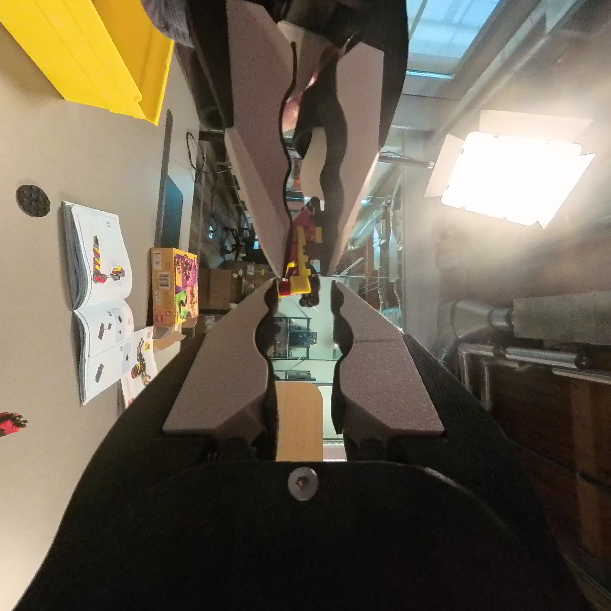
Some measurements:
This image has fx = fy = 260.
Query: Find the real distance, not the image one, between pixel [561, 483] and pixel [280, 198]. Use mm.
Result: Roughly 3134 mm
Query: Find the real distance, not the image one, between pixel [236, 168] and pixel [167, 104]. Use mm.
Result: Roughly 637 mm
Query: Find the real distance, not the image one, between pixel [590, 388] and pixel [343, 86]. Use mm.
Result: Roughly 2726 mm
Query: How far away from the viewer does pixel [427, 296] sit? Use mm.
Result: Roughly 3052 mm
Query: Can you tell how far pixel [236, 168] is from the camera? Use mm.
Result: Roughly 109 mm
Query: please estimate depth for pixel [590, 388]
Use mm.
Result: Roughly 1822 mm
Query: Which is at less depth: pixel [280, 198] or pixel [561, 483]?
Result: Pixel [280, 198]
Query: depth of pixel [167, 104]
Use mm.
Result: Roughly 551 mm
